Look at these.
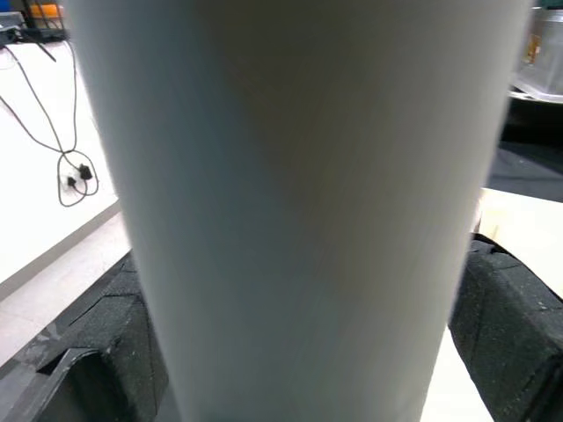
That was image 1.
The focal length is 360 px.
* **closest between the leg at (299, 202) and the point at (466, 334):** leg at (299, 202)
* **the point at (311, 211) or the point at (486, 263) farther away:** point at (486, 263)
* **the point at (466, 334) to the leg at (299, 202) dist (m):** 0.06
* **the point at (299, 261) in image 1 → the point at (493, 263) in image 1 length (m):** 0.05
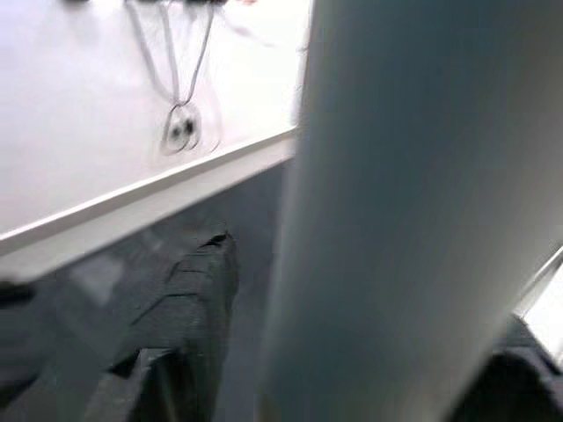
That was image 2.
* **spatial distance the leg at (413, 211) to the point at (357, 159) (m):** 0.01
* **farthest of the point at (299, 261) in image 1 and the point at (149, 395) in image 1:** point at (149, 395) in image 1
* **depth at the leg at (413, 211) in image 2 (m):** 0.04
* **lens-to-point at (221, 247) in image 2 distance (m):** 0.09
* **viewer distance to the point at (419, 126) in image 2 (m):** 0.04
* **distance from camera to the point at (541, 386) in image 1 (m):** 0.06
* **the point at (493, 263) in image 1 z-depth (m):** 0.07
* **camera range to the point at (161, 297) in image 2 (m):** 0.07
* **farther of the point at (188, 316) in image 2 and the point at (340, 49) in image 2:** point at (188, 316) in image 2
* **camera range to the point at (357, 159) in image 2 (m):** 0.04
